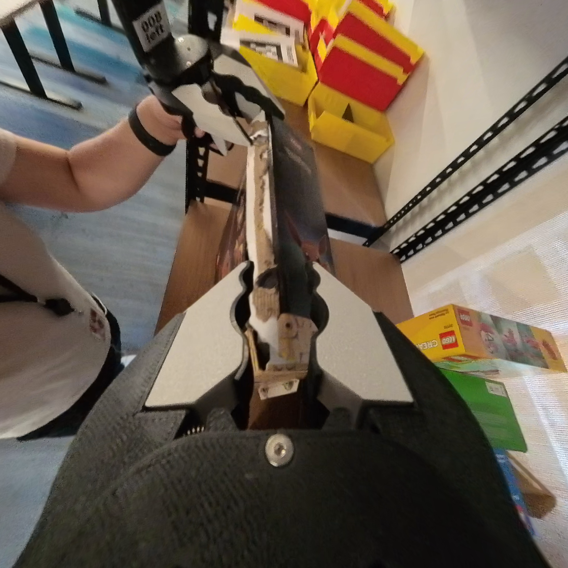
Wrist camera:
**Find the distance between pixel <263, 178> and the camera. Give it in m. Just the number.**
0.205

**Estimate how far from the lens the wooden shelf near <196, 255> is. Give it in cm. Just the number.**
48.9

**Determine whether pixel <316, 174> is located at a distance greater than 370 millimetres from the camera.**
No.

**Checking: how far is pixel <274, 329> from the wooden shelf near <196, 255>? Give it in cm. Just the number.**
39.5

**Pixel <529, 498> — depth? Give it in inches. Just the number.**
11.4

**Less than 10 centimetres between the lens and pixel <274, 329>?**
No.

